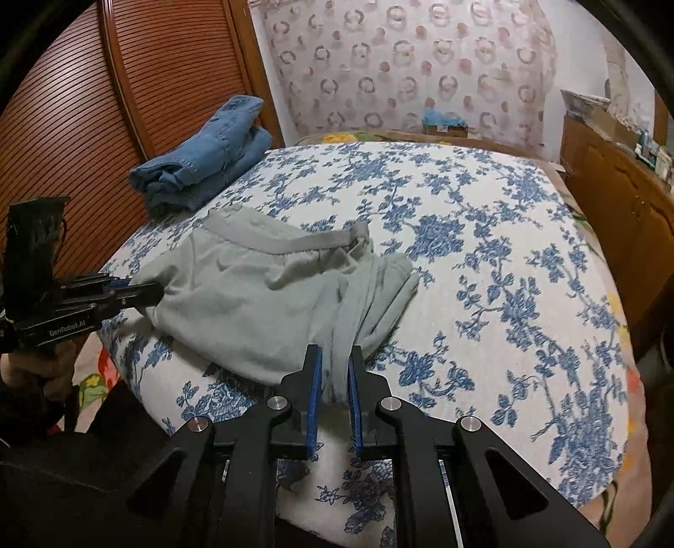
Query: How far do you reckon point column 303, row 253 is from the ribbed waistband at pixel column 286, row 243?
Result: 2.0 centimetres
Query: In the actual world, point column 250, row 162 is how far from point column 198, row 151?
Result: 12.1 centimetres
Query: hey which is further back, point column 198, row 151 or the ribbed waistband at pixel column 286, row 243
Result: point column 198, row 151
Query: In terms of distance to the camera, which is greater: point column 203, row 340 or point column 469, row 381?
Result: point column 203, row 340
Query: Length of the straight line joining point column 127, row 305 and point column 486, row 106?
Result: 223.1 centimetres
